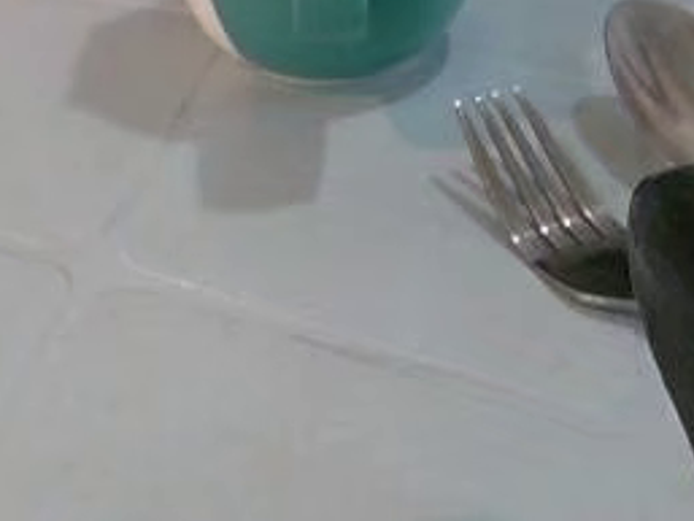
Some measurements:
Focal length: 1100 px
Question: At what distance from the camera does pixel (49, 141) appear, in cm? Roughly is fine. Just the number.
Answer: 26

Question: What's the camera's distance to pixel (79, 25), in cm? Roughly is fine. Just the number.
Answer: 30

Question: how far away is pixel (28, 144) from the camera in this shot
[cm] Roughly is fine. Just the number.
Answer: 25

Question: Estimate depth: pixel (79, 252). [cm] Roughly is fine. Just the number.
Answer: 22

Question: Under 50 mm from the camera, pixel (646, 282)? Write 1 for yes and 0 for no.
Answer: 0

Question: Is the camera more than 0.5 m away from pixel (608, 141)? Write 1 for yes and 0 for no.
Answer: 0

